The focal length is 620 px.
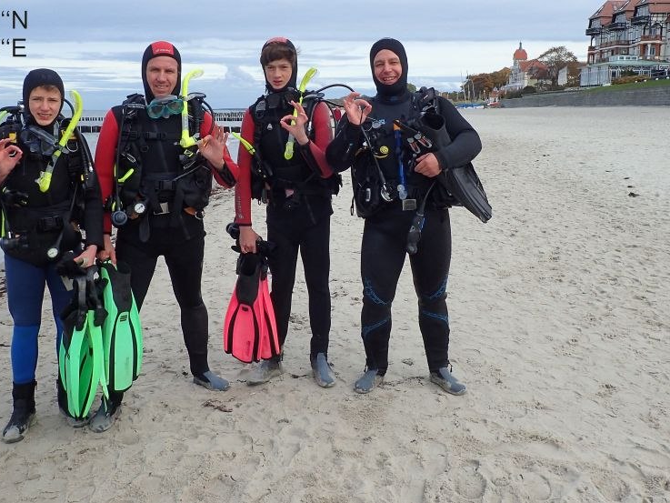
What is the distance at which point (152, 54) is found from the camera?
3.49 m

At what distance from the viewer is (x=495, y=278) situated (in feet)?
22.1

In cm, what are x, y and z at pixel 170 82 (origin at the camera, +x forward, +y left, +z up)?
(353, 95, 98)

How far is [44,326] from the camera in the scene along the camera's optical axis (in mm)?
5578

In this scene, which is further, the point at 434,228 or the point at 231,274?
the point at 231,274

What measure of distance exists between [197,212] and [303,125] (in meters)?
0.81

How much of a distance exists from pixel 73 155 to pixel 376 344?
2163 millimetres

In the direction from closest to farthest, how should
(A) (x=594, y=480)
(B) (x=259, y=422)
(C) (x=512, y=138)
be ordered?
(A) (x=594, y=480)
(B) (x=259, y=422)
(C) (x=512, y=138)

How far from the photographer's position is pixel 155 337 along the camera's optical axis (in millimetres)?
5166

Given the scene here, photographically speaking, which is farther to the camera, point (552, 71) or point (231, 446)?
point (552, 71)

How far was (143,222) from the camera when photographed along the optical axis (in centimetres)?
348

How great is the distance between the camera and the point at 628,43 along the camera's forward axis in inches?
2787

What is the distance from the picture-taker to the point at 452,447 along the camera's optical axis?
339 cm

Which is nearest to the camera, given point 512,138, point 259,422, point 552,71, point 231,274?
point 259,422

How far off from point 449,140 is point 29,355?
8.93 feet

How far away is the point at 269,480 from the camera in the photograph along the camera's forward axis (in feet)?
10.2

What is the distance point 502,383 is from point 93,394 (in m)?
2.62

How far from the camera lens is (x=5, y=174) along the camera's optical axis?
3011 millimetres

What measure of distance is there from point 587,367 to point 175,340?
3174 mm

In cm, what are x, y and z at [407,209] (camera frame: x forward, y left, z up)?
(369, -43, 25)

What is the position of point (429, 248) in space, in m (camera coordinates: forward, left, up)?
(3.77, -0.57, 0.02)

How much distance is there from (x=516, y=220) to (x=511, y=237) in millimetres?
1130
